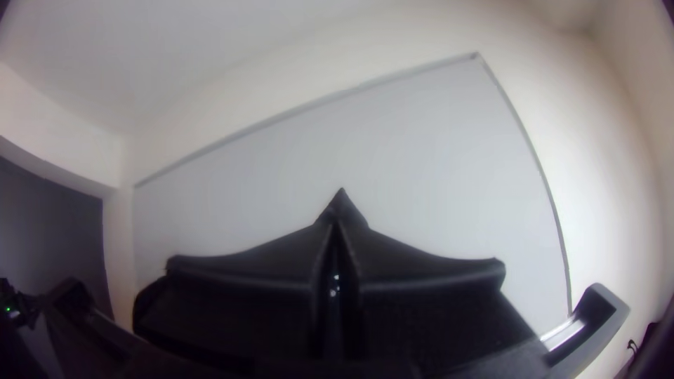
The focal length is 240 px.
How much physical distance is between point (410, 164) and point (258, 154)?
0.528 metres

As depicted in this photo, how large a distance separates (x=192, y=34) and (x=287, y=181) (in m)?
0.796

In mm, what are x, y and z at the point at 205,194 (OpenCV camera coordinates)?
(-525, 132, 850)

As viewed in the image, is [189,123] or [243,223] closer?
[243,223]

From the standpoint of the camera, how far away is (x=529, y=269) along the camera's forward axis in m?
0.518

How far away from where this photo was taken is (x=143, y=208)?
92.9 cm

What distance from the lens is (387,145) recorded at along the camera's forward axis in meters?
0.748

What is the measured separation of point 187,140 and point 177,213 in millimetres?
334

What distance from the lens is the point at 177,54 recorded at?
87.5cm

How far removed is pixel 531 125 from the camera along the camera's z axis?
0.646 meters

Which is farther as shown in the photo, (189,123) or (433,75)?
(189,123)

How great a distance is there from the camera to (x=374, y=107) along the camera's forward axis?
0.798m

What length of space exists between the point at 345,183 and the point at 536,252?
0.680 m

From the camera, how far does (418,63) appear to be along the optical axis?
80.9cm

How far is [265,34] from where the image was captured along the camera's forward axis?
3.118 feet

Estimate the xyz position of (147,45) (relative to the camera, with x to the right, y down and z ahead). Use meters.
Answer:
(-0.877, -0.535, 0.756)

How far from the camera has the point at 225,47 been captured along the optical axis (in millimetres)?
942

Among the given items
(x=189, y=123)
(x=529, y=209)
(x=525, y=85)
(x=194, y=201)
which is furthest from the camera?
(x=189, y=123)

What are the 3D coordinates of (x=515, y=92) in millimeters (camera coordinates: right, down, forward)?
(663, -253, 692)

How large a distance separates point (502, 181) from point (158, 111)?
1657 millimetres

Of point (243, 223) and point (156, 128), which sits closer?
point (243, 223)

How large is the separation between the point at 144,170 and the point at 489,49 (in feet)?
5.738

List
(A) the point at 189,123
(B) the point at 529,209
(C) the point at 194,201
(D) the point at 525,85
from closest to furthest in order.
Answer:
(B) the point at 529,209
(D) the point at 525,85
(C) the point at 194,201
(A) the point at 189,123
